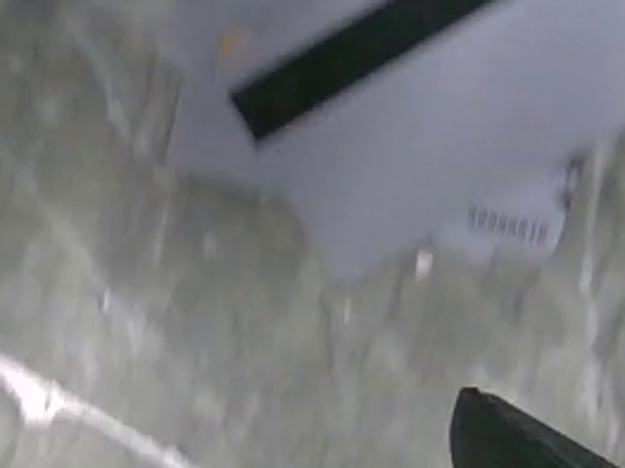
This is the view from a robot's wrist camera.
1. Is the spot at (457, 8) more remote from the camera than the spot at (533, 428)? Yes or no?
yes
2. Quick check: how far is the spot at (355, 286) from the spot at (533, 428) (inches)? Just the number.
4.1
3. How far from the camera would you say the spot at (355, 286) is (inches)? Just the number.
9.0
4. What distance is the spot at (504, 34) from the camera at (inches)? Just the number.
8.6
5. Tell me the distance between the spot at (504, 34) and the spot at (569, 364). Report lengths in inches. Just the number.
2.9
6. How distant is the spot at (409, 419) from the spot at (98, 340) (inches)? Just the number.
2.9
